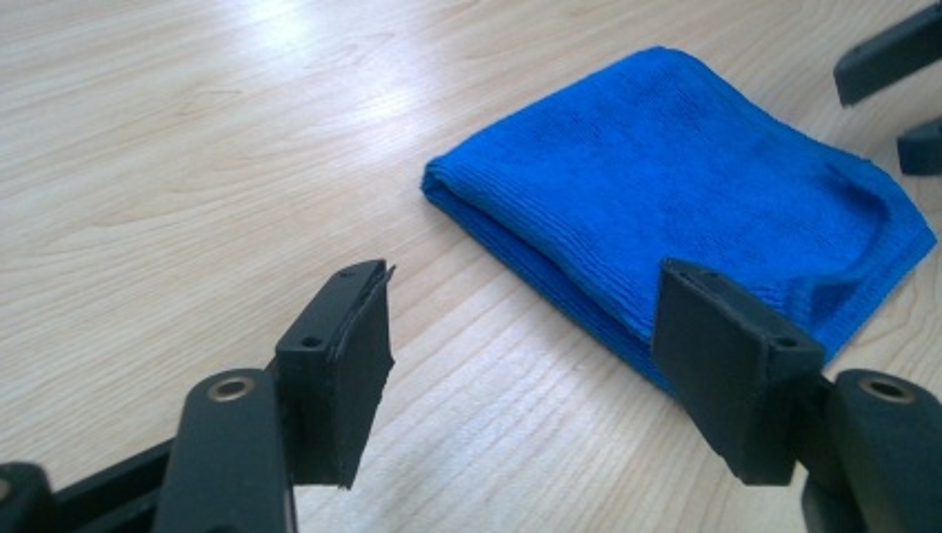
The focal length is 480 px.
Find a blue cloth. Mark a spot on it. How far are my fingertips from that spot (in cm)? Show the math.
Where the fingertips would meet: at (512, 298), depth ≈ 11.4 cm
Blue cloth: at (643, 172), depth ≈ 20.2 cm
Forward = object depth - fingertip depth = 20.2 - 11.4 = 8.8 cm
Right of the fingertips ≈ 6.2 cm
Down from the fingertips ≈ -4.7 cm
Straight-line distance = √(forward² + right² + down²) = √(8.8² + 6.2² + (-4.7)²) = 11.7 cm
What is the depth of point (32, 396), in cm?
14.8
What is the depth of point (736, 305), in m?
0.079
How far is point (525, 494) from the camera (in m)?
0.138
